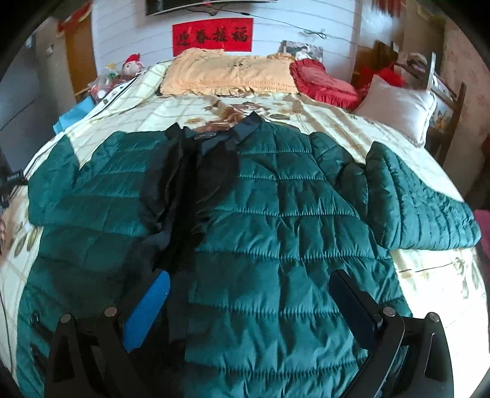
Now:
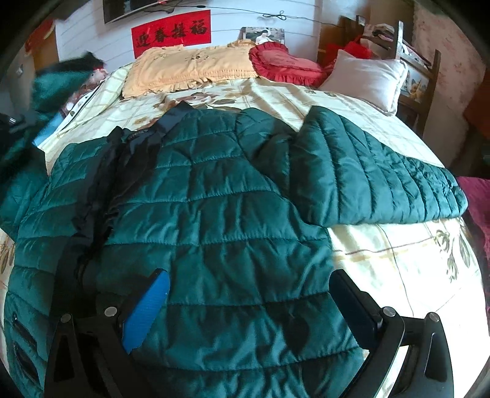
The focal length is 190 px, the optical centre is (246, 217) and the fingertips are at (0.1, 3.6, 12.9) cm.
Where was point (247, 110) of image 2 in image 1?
[317, 134]
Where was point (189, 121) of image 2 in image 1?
[264, 134]
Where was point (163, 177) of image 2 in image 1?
[251, 187]
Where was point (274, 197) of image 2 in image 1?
[359, 222]
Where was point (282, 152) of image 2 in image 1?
[362, 184]
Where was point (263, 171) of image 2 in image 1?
[346, 197]
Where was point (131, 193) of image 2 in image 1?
[218, 199]
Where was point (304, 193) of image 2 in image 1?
[380, 221]
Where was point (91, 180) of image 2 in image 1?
[158, 175]
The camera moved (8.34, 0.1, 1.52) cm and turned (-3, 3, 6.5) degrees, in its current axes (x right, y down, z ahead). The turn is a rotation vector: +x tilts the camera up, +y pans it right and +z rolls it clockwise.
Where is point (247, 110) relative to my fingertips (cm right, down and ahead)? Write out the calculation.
In image 1: (317, 134)
Lens distortion: too large to triangulate
Estimated depth ≈ 25.1 cm
Right of the camera ≈ 0.1 cm
Down from the camera ≈ -16.0 cm
Offset = (right, down, depth) - fingertips = (0.1, -16.0, 25.1) - (0.1, 3.6, 12.9) = (0.0, -19.6, 12.2) cm
Between the fingers? no
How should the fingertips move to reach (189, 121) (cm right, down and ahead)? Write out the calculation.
In image 1: (264, 134)
Lens distortion: too large to triangulate
Estimated depth ≈ 24.5 cm
Right of the camera ≈ -8.5 cm
Down from the camera ≈ -14.1 cm
Offset = (right, down, depth) - fingertips = (-8.5, -14.1, 24.5) - (0.1, 3.6, 12.9) = (-8.6, -17.7, 11.6) cm
Between the fingers? no
